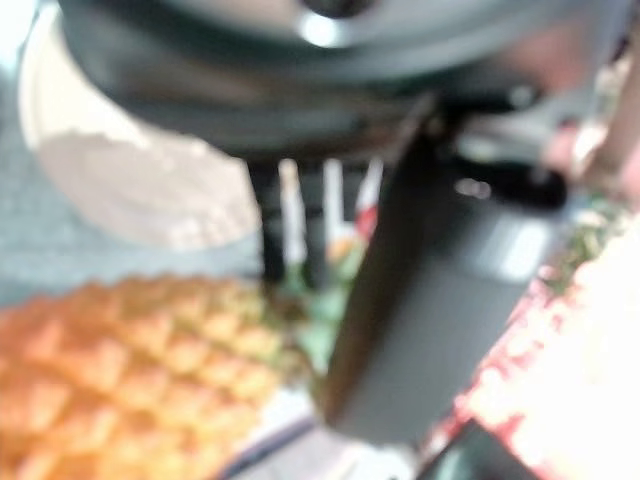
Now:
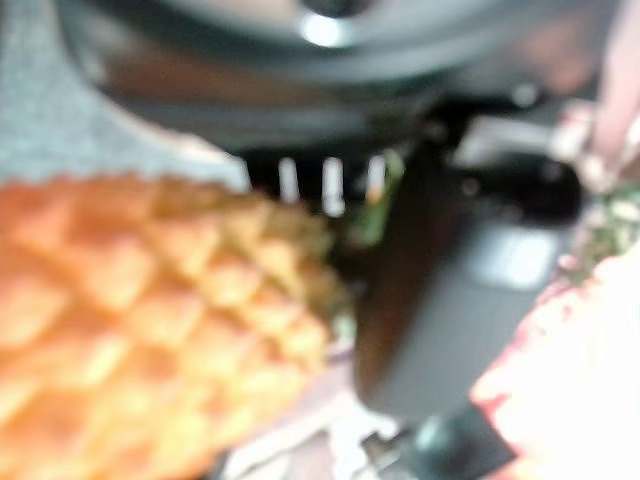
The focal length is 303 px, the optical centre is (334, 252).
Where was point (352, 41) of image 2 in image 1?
moved
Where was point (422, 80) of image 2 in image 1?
on the gripper
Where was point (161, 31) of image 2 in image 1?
on the gripper
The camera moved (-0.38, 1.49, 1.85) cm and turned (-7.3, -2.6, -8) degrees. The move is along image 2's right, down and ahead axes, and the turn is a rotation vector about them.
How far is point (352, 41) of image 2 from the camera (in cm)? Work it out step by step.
Match in image 1: it moved, so can't triangulate
Depth ≈ 7.1 cm
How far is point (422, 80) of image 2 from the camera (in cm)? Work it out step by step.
Match in image 1: it moves with the camera, so can't triangulate
Depth ≈ 7.8 cm
